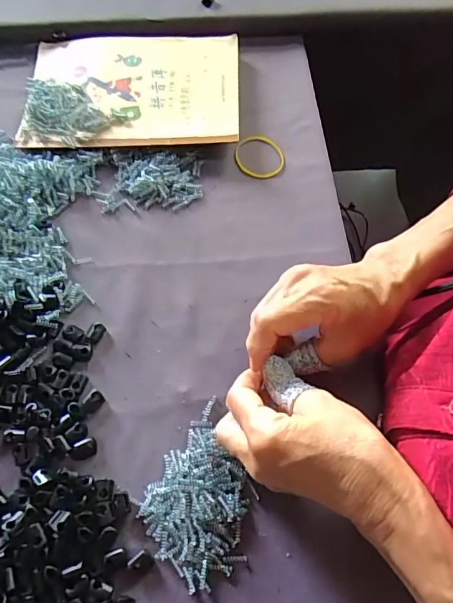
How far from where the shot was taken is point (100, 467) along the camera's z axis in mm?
310

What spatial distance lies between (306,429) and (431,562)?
0.085 meters

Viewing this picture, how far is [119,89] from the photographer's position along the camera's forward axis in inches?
17.31

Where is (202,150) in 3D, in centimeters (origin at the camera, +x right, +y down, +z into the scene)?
(-2.3, -14.2, 41.9)

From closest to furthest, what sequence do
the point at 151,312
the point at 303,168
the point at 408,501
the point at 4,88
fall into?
the point at 408,501 → the point at 151,312 → the point at 303,168 → the point at 4,88

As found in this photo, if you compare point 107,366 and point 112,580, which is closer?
point 112,580

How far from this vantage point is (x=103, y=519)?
0.956 ft

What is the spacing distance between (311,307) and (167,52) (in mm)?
340

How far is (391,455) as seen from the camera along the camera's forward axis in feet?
0.784

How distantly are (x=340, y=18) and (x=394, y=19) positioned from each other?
2.47 inches

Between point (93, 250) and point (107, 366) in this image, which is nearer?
point (107, 366)

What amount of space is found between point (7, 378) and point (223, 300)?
0.574 ft

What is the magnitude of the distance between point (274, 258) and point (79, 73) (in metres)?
0.281

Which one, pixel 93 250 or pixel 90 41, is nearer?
pixel 93 250

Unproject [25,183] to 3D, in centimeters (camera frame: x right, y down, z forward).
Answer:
(-17.7, -10.4, 39.1)

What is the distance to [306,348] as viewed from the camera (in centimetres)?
30.9

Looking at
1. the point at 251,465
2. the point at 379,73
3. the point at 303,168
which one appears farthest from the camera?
the point at 379,73

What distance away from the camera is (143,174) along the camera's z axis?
0.402 m

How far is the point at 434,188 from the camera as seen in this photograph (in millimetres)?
764

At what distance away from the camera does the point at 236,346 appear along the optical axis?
35.1cm

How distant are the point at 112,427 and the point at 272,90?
1.199ft

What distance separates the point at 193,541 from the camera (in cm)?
28.9

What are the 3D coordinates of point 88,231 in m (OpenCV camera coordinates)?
(-0.121, -0.062, 0.390)
